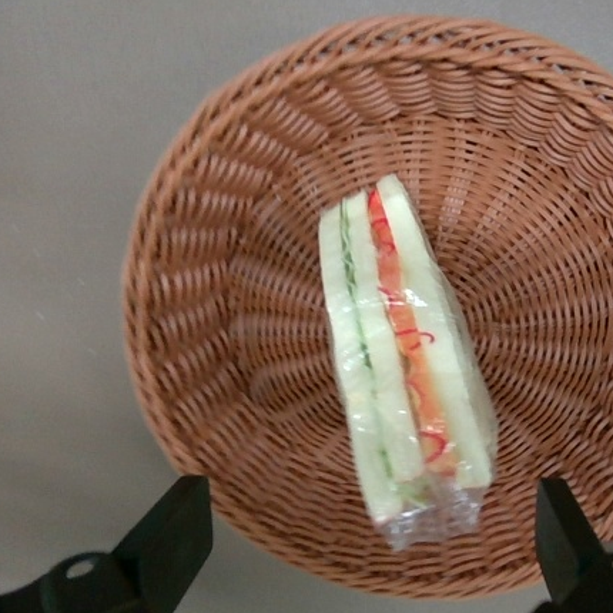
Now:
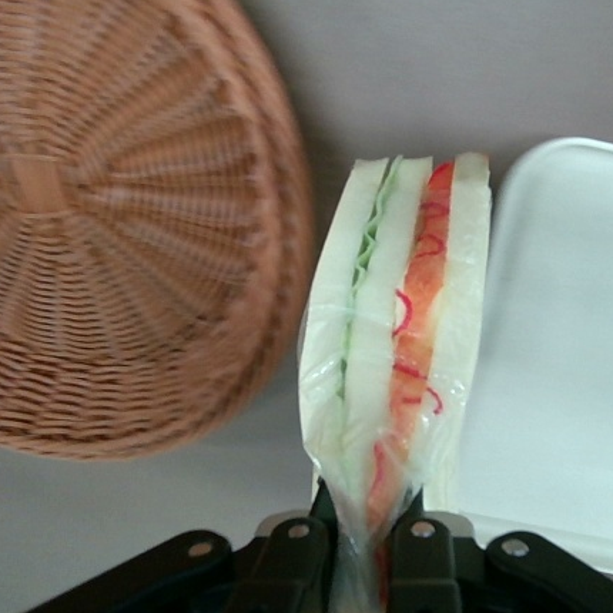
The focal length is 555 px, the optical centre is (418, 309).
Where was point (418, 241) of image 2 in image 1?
out of view
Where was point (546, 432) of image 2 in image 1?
out of view
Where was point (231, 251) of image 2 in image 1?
[585, 397]
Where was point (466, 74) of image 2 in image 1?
out of view
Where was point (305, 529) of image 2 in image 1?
on the gripper
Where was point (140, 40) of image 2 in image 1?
[554, 214]
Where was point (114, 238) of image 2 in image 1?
hidden
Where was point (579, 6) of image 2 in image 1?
out of view
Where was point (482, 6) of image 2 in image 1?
out of view
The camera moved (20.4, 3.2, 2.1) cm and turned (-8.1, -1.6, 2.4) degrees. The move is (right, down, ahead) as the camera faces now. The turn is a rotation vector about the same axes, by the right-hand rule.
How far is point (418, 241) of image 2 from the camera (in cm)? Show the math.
Same point in image 1: out of view, so can't triangulate
Depth ≈ 16.2 cm
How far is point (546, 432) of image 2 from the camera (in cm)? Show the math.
Same point in image 1: out of view, so can't triangulate
Depth ≈ 34.0 cm
